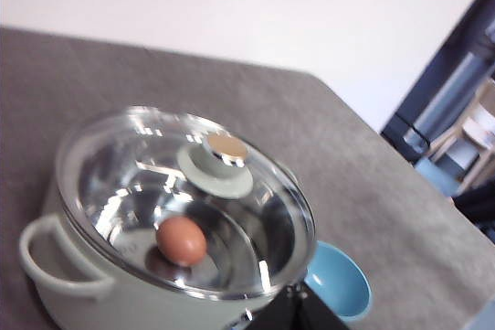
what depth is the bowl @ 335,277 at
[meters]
approximately 0.561 m
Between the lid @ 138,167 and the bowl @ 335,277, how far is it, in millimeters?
approximately 286 mm
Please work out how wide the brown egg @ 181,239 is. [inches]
approximately 1.7 in
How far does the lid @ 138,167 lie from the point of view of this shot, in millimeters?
approximately 438 mm
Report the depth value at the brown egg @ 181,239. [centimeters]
approximately 40.3 cm
